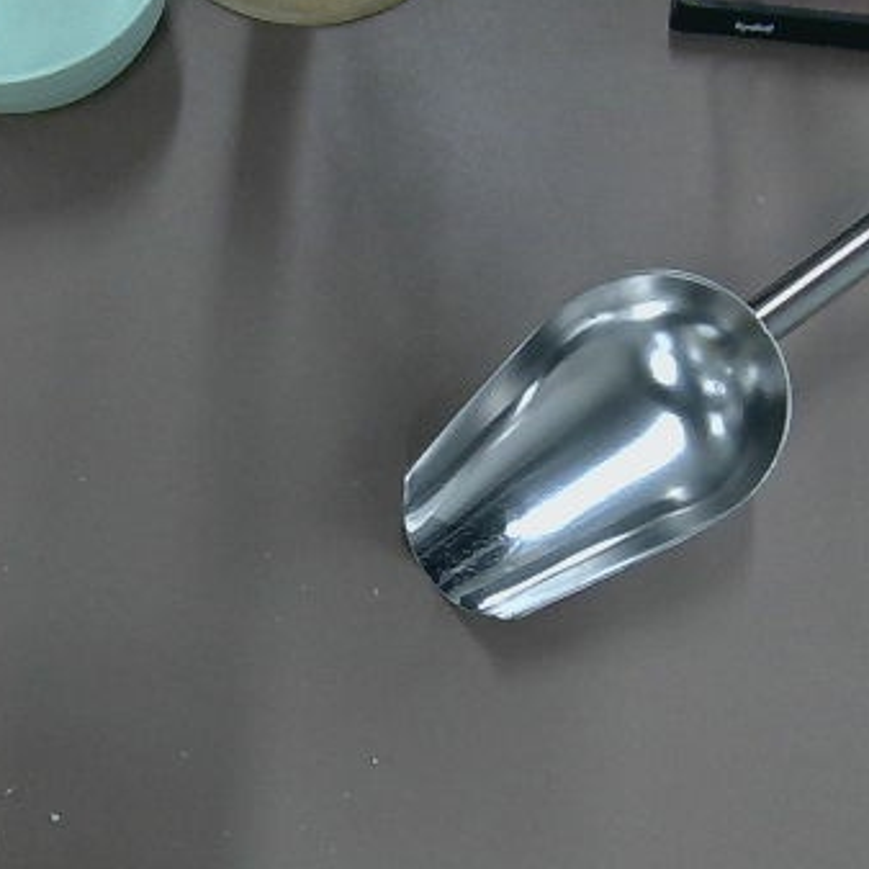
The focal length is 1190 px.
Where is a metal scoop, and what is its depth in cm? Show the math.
Position in the image: (631, 425)
Opposite edges: (648, 272), (755, 486)
Apparent span = √((755 − 648)² + (486 − 272)²) = 239 px
Actual span ≈ 8.7 cm
Distance from the camera = focal length × actual span ÷ apparent span = 1190 × 8.7 ÷ 239 = 43.3 cm
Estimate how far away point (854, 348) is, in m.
0.475
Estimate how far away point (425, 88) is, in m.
0.496
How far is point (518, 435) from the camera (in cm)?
44.1
